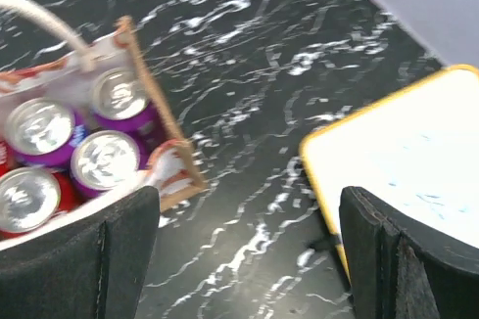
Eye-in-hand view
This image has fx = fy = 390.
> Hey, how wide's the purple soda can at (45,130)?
6.1 cm
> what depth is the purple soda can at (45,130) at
33.4 cm
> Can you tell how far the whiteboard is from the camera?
40.5 cm
